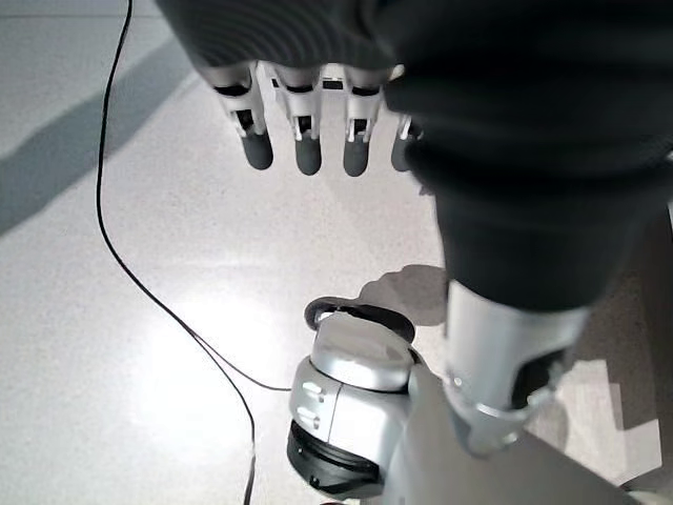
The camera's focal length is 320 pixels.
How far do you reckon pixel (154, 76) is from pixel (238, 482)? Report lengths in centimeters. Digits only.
78.6
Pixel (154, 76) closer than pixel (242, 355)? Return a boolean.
False
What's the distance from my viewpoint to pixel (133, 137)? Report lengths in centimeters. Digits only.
64.1
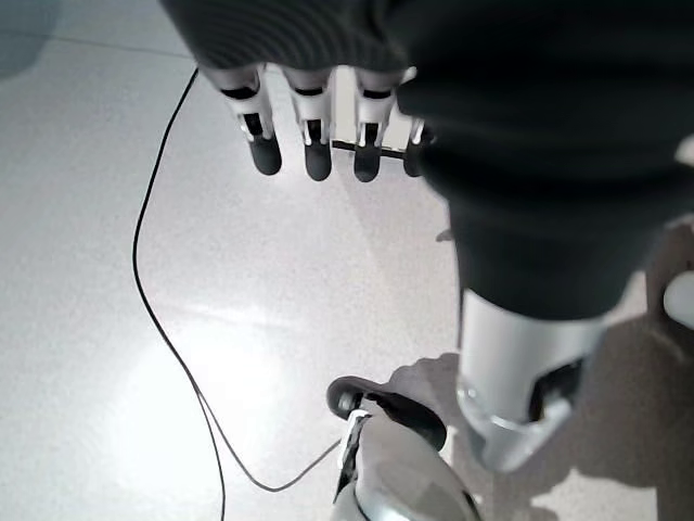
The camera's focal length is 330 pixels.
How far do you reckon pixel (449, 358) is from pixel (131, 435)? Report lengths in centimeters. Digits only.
51.9
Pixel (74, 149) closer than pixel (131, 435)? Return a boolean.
False
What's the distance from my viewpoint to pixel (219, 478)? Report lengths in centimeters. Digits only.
50.0
